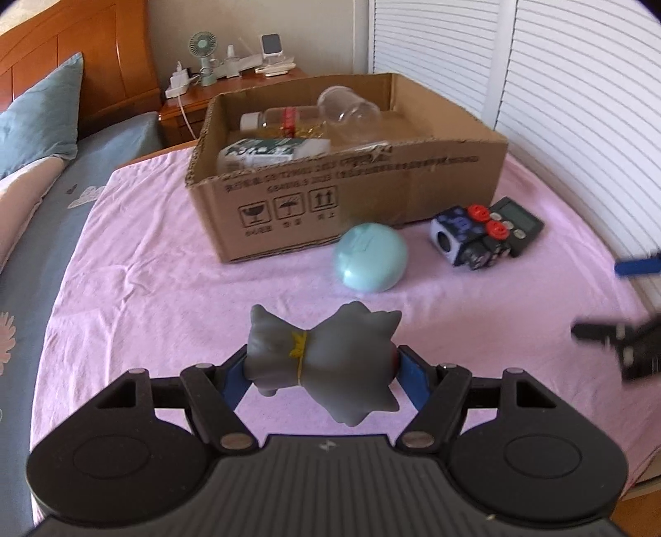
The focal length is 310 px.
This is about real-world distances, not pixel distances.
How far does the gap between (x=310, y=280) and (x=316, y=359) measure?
3.91 inches

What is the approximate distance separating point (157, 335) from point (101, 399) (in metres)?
0.140

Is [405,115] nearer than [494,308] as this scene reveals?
No

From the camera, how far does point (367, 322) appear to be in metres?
0.139

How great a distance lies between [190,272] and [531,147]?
62.7 cm

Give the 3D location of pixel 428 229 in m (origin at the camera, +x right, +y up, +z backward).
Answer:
(0.085, 0.040, -0.250)

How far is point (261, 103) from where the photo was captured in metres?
0.354

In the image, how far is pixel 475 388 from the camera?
8.6 cm

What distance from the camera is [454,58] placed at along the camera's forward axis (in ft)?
2.019

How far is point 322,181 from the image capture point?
0.198m

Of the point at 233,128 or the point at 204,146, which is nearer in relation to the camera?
the point at 204,146

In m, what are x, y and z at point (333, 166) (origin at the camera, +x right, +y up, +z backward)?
(0.004, 0.072, -0.191)

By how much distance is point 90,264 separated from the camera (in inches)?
9.62

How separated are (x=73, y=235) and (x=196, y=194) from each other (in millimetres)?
446

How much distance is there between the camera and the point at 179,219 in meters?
0.276

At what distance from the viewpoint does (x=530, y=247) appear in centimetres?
23.5

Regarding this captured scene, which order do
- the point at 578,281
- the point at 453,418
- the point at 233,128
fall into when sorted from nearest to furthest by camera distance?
1. the point at 453,418
2. the point at 578,281
3. the point at 233,128
